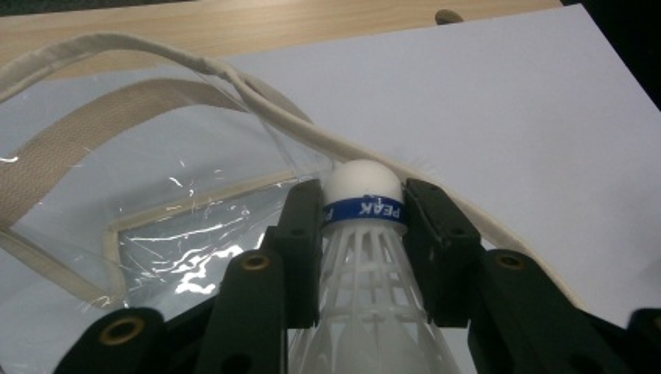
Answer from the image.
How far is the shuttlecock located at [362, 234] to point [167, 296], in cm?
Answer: about 23.5 centimetres
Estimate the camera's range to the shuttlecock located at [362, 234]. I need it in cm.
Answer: about 9.2 centimetres
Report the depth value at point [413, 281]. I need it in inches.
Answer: about 3.4 inches
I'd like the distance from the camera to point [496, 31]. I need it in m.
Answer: about 0.476 metres
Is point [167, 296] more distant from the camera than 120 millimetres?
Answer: yes
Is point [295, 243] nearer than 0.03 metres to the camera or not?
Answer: no
